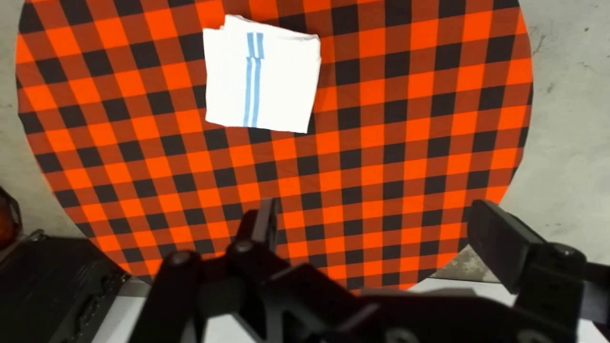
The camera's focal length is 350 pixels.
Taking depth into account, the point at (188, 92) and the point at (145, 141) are 0.130 m apart.
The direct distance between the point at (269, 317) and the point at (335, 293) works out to 0.024 m.
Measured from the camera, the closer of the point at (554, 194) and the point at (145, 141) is the point at (145, 141).
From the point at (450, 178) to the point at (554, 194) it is 1.117 m.
